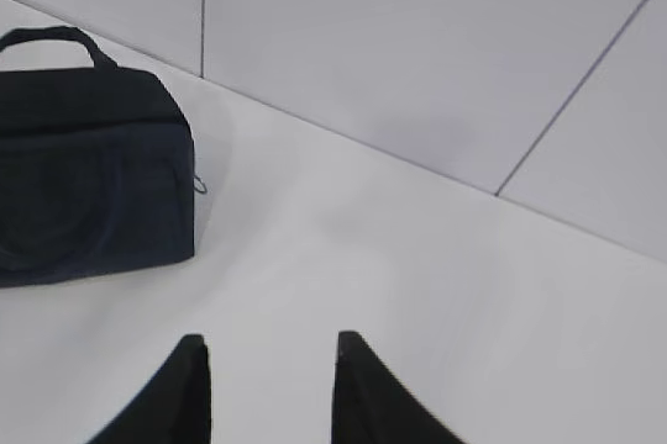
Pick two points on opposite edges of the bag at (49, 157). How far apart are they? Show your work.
Physical size ≈ 24.2 cm
Edges: (29, 29), (69, 278)
Apparent size = √((69 − 29)² + (278 − 29)²) = 252 px
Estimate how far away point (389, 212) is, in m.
0.718
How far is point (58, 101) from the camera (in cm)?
51.0
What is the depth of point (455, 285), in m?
0.675
